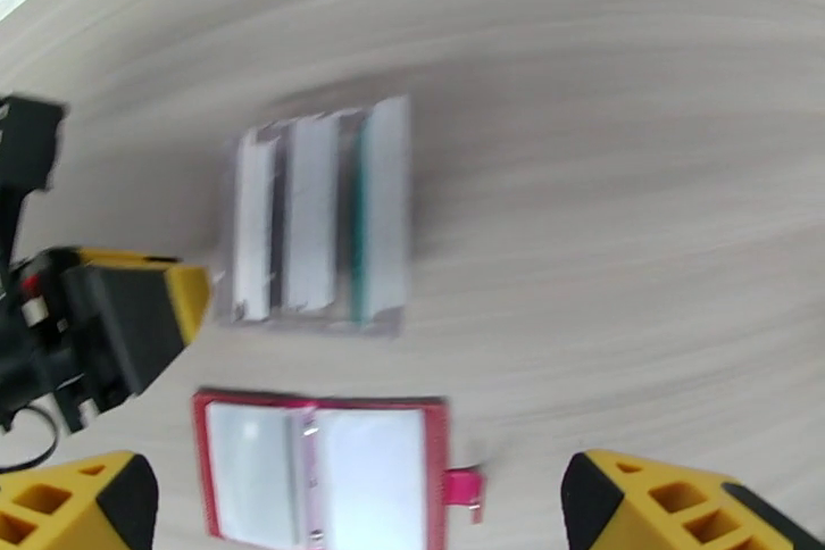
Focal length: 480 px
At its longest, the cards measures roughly 87 millimeters.
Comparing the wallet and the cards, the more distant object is the wallet.
